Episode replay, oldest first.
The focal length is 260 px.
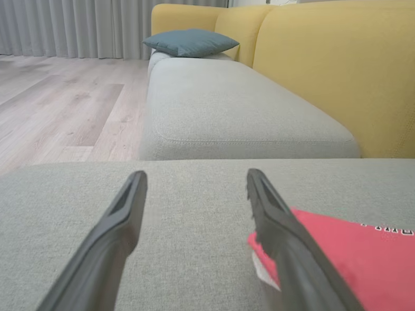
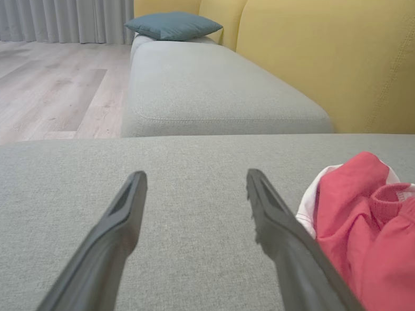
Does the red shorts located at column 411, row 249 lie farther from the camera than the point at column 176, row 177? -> nope
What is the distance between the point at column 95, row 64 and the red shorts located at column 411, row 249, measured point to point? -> 102.8 inches
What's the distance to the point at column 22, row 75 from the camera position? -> 73.8 inches
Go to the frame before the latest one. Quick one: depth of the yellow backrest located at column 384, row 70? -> 25.9 inches
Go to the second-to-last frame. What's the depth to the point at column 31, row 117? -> 57.5 inches
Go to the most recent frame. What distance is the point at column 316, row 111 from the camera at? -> 28.1 inches
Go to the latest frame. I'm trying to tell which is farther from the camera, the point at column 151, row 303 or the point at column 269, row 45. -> the point at column 269, row 45
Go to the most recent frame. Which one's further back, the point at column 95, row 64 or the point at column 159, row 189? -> the point at column 95, row 64
